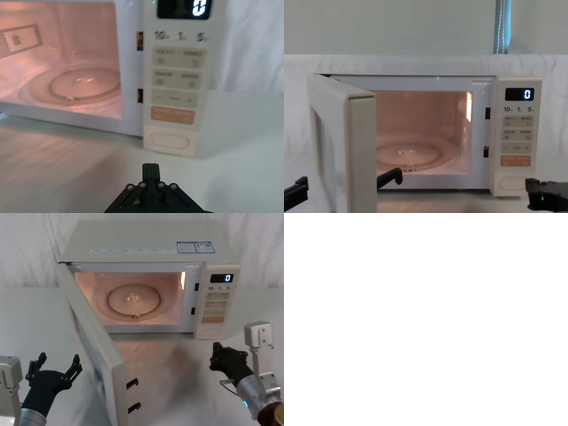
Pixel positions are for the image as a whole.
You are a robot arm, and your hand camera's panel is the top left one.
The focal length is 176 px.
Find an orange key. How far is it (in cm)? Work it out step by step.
Pixel: (173, 116)
Endpoints: (151, 112), (194, 118)
Apparent span = sqrt((194 - 151)**2 + (118 - 112)**2) = 43 px
True span ~ 5.8 cm
Depth = focal length * true span / apparent span = 176 * 5.8 / 43 = 23.7 cm
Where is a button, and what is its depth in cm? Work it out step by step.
Pixel: (171, 140)
Endpoints: (150, 137), (189, 143)
Apparent span = sqrt((189 - 150)**2 + (143 - 137)**2) = 39 px
True span ~ 5.9 cm
Depth = focal length * true span / apparent span = 176 * 5.9 / 39 = 26.6 cm
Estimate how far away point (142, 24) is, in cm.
18.7
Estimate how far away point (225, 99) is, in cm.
44.9
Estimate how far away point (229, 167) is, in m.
0.274
